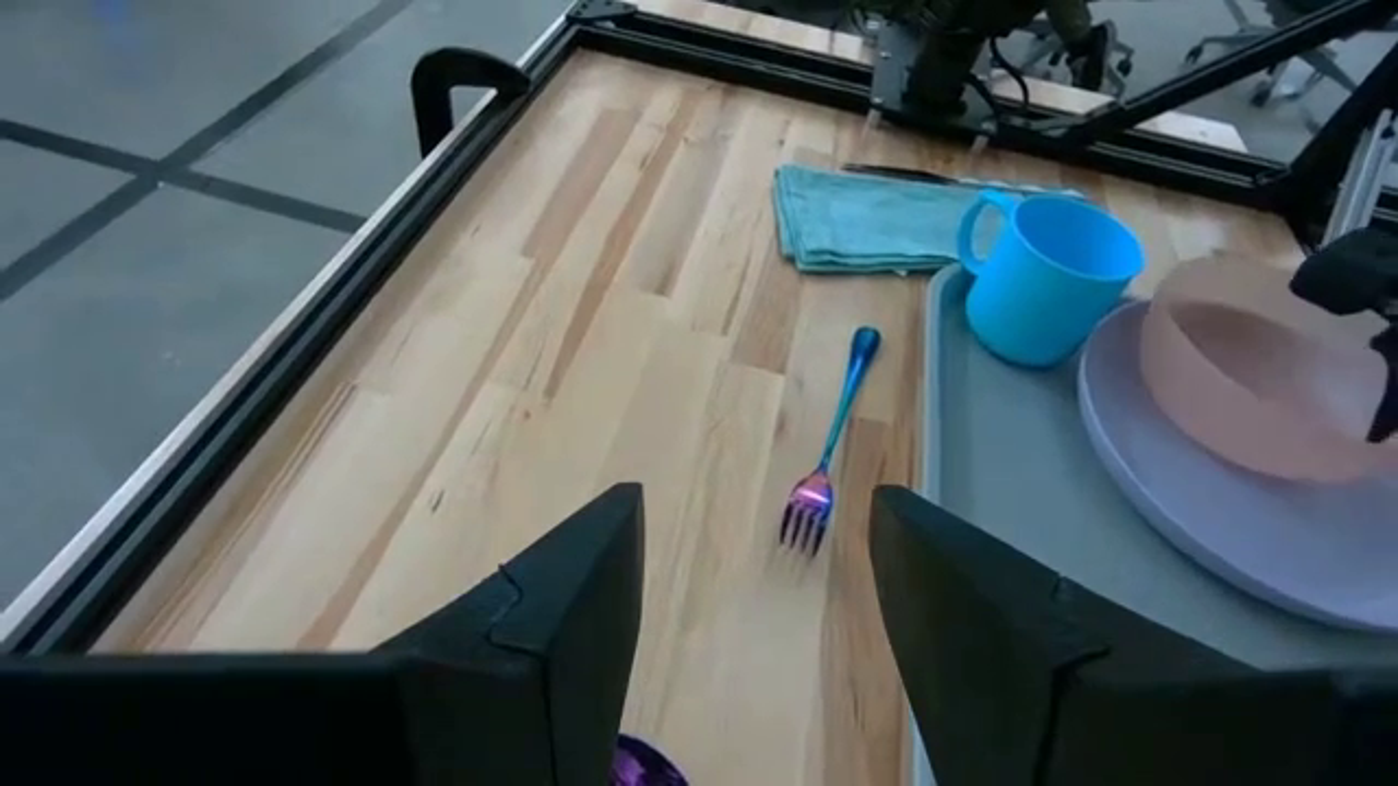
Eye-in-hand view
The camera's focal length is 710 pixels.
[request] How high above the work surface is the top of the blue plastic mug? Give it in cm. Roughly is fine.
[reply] 9 centimetres
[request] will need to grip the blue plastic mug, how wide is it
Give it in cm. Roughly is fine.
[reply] 9 centimetres
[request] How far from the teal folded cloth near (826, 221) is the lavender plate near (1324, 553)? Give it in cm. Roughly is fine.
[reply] 40 centimetres
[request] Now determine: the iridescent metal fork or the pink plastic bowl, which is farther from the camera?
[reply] the pink plastic bowl
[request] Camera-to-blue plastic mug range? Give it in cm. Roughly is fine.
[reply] 43 centimetres
